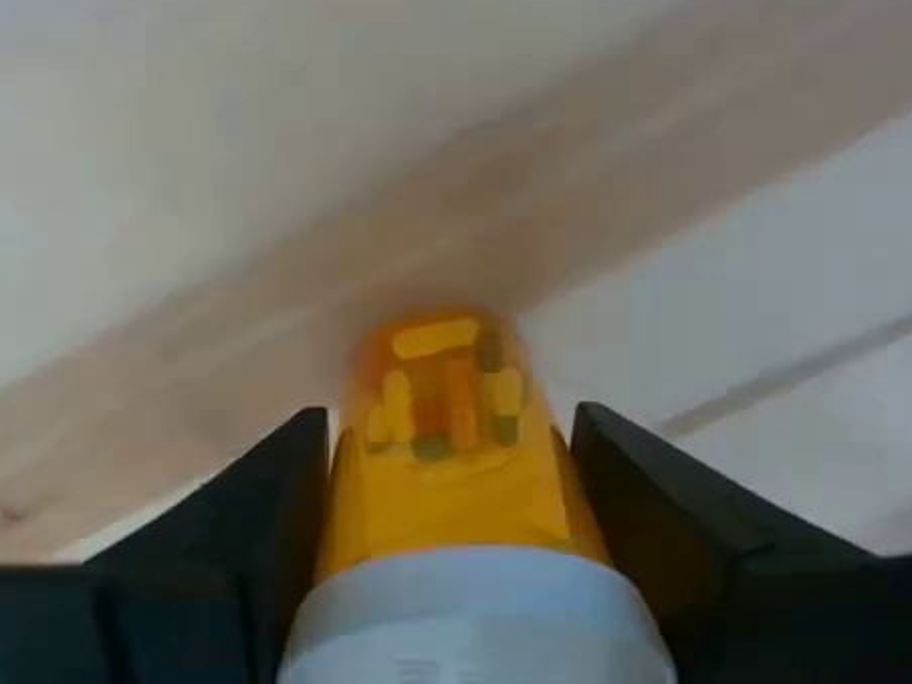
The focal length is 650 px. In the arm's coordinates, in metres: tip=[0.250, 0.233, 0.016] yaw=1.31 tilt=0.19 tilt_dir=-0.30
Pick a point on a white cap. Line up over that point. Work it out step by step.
White cap: at (477, 620)
Going straight down, the gripper lands at: (431, 342)
Error right in the image ≈ -0.001 m
Error up in the image ≈ 0.017 m, ignoring height (the point only appears below the landing spot because of the viewpoint)
Image right, in the arm's axes = (cos(yaw), sin(yaw)) = (cos(1.31), sin(1.31)) = (0.258, 0.966)
Image up, in the arm's axes = (-sin(yaw), cos(yaw)) = (-0.966, 0.258)
Move = error right × image right + error up × image up = -0.001 × (0.258, 0.966) + 0.017 × (-0.966, 0.258) = (-0.017, 0.003) m
Target = tip + move = (0.250, 0.233) + (-0.017, 0.003) = (0.233, 0.236) m
Length of the move = √((-0.017)² + 0.003²) = 0.017 m
Already lined up (within 0.02 m)? 0.017 < 0.02, so yes
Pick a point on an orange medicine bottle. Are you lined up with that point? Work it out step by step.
Orange medicine bottle: at (436, 412)
Going straight down, the gripper lands at: (431, 342)
Error right in the image ≈ -0.003 m
Error up in the image ≈ 0.014 m, ignoring height (the point only appears below the landing spot because of the viewpoint)
Image right, in the arm's axes = (cos(yaw), sin(yaw)) = (cos(1.31), sin(1.31)) = (0.258, 0.966)
Image up, in the arm's axes = (-sin(yaw), cos(yaw)) = (-0.966, 0.258)
Move = error right × image right + error up × image up = -0.003 × (0.258, 0.966) + 0.014 × (-0.966, 0.258) = (-0.014, 0.001) m
Target = tip + move = (0.250, 0.233) + (-0.014, 0.001) = (0.236, 0.234) m
Length of the move = √((-0.014)² + 0.001²) = 0.014 m
Lined up (within 0.02 m)? 0.014 < 0.02, so yes
